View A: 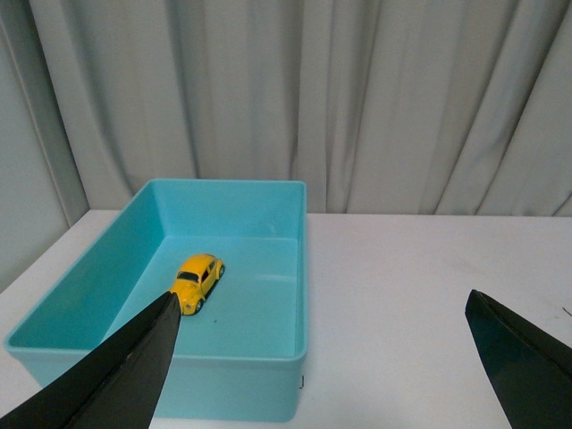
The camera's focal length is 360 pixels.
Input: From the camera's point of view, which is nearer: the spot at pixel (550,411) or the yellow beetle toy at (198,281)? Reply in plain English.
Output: For the spot at pixel (550,411) versus the yellow beetle toy at (198,281), closer to the camera is the spot at pixel (550,411).
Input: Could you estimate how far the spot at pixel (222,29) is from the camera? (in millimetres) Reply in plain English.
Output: The distance between the camera and the spot at pixel (222,29) comes out to 489 mm.
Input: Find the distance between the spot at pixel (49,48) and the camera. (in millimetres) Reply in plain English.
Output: Looking through the camera, the spot at pixel (49,48) is about 506 mm away.
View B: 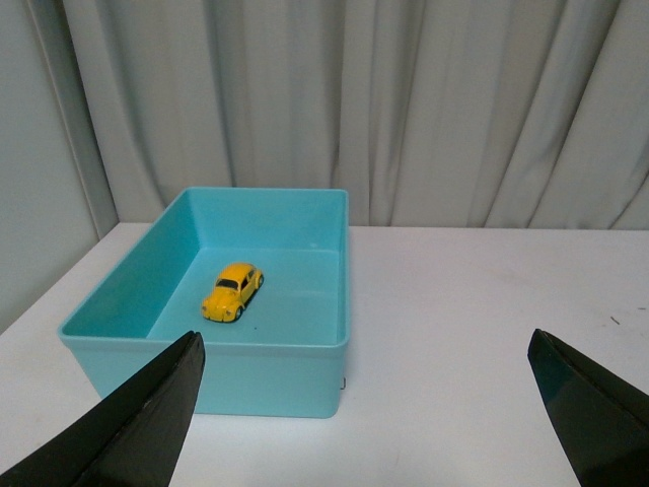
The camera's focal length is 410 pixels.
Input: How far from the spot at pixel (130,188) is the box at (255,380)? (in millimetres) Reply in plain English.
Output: The spot at pixel (130,188) lies at a distance from the box at (255,380) of about 451 mm.
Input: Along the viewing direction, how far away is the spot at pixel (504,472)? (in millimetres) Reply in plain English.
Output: The spot at pixel (504,472) lies at roughly 335 mm from the camera.
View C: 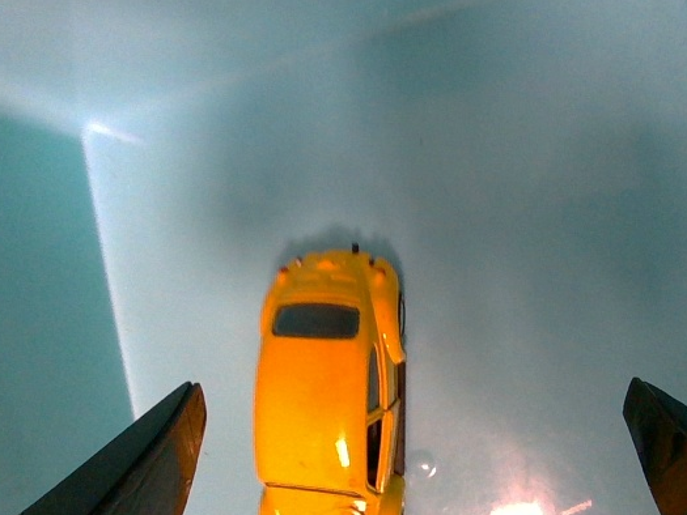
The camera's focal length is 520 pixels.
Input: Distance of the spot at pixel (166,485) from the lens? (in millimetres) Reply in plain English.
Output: From the viewpoint of this photo, the spot at pixel (166,485) is 84 mm away.
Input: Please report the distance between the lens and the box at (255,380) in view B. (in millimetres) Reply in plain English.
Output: The box at (255,380) in view B lies at roughly 345 mm from the camera.
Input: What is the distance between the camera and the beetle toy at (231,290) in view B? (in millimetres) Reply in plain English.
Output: The beetle toy at (231,290) in view B has a depth from the camera of 472 mm.
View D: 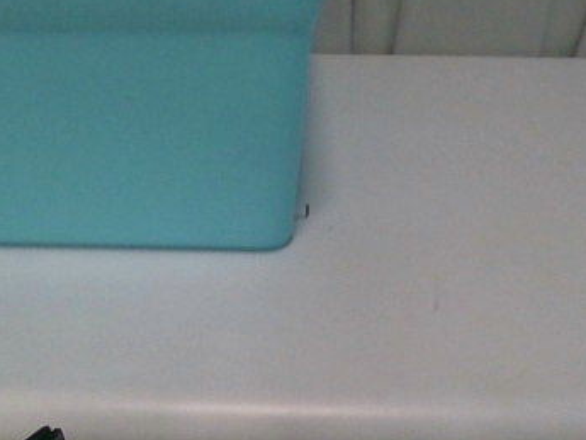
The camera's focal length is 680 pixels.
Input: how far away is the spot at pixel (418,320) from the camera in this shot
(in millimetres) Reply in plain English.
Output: The camera is separated from the spot at pixel (418,320) by 271 mm.
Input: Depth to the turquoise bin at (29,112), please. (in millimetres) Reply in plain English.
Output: Along the camera's viewing axis, the turquoise bin at (29,112) is 278 mm out.
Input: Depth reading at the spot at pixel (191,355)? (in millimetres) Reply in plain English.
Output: From the viewpoint of this photo, the spot at pixel (191,355) is 242 mm away.
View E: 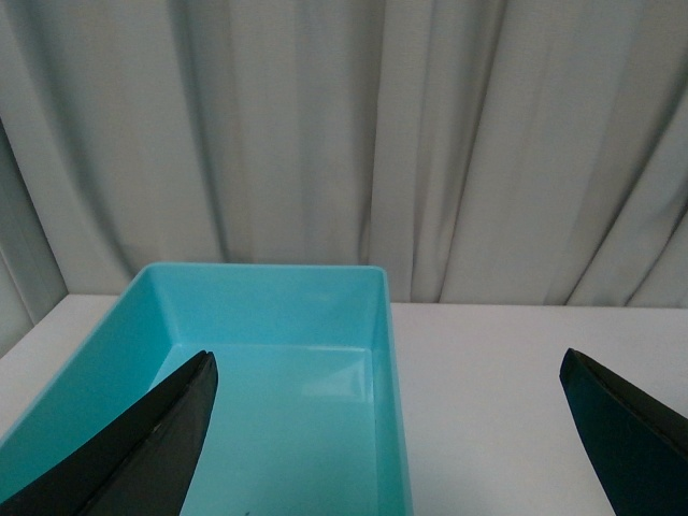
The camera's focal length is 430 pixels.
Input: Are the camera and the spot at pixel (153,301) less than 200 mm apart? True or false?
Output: False.
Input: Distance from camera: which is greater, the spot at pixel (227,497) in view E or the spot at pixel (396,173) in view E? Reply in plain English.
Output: Between the spot at pixel (227,497) in view E and the spot at pixel (396,173) in view E, the greater distance from the camera belongs to the spot at pixel (396,173) in view E.
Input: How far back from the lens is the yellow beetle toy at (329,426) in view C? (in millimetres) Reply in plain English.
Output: The depth at the yellow beetle toy at (329,426) in view C is 142 mm.
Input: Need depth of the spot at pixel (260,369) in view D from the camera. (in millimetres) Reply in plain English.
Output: The range from the camera to the spot at pixel (260,369) in view D is 239 mm.
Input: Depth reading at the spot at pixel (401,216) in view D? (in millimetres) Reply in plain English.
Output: The spot at pixel (401,216) in view D appears at a camera distance of 352 mm.
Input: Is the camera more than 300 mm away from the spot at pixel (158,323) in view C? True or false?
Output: False.
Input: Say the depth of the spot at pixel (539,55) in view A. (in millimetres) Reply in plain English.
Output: The camera is separated from the spot at pixel (539,55) in view A by 512 mm.
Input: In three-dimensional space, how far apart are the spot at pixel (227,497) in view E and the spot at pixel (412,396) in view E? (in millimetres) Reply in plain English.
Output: From the spot at pixel (227,497) in view E to the spot at pixel (412,396) in view E it is 187 mm.
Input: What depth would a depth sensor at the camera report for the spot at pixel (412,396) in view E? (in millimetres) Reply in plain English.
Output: The spot at pixel (412,396) in view E lies at roughly 416 mm from the camera.
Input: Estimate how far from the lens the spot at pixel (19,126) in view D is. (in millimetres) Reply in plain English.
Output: Relative to the camera, the spot at pixel (19,126) in view D sits at a depth of 281 mm.
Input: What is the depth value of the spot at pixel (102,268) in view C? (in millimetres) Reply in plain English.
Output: The camera is separated from the spot at pixel (102,268) in view C by 207 mm.
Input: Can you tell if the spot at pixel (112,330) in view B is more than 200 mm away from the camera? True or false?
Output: True.
